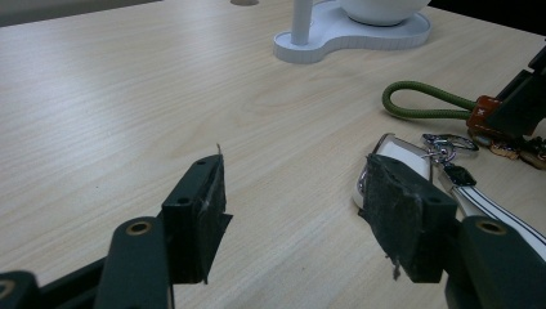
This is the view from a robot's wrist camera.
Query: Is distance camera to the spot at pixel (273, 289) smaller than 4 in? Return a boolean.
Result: False
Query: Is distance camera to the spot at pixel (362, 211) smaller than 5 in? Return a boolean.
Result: False
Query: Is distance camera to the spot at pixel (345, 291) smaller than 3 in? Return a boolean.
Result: False
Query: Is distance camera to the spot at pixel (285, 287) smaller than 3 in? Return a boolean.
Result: False
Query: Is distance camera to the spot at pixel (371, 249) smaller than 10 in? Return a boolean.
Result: True
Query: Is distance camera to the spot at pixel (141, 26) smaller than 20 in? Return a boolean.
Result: True
